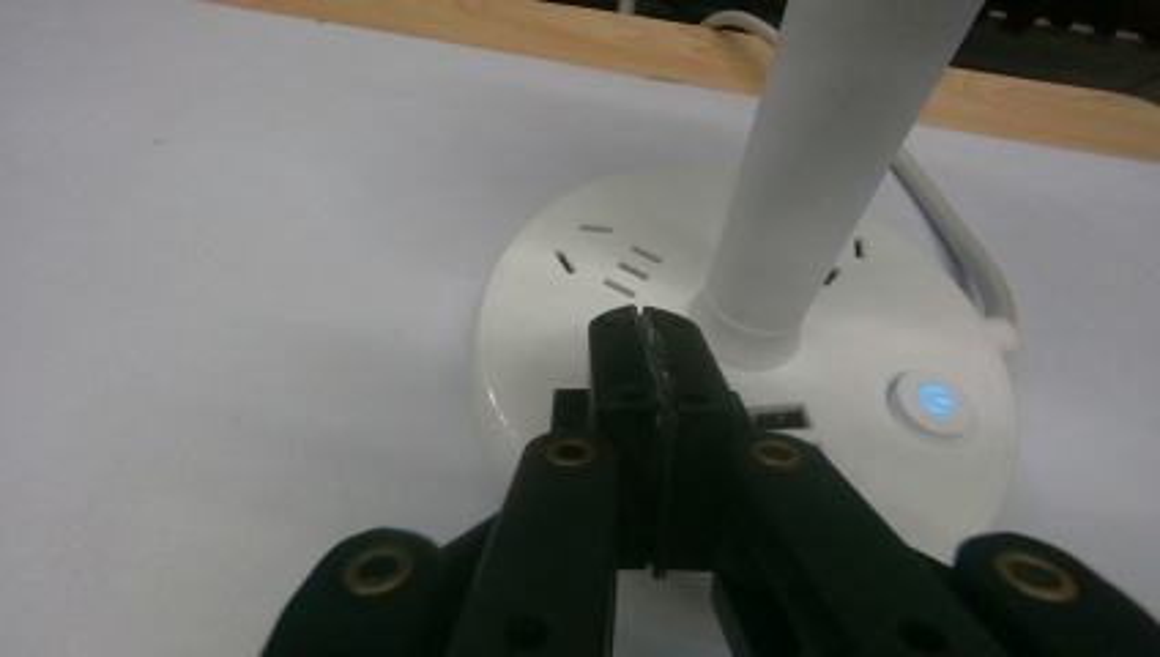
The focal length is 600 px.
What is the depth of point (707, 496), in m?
0.08
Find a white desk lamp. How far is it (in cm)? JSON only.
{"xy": [846, 335], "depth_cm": 13.1}
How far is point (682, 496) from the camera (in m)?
0.08
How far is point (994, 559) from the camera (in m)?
0.06
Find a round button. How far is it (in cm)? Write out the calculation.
Position in the image: (931, 406)
Edges: (890, 403), (969, 403)
Apparent size = 969 - 890 = 79 px
Actual size ≈ 1.7 cm
Distance = focal length × actual size / apparent size = 600 × 1.7 / 79 = 12.9 cm
